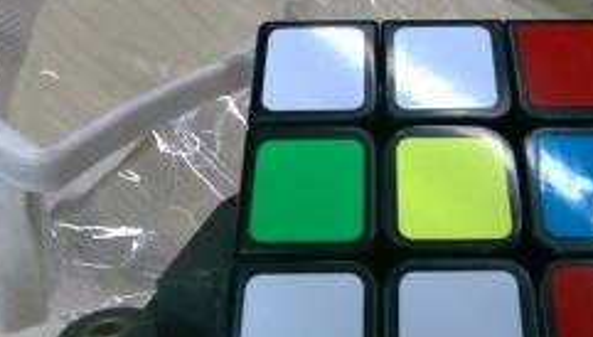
<question>Determine whether the spot at column 111, row 40 or the puzzle cube near column 449, row 212 is closer to the camera.</question>
<answer>the puzzle cube near column 449, row 212</answer>
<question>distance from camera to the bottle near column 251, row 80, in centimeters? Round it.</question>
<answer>I can't answer that: there isn't a bottle in the photo.</answer>
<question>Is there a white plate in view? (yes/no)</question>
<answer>no</answer>
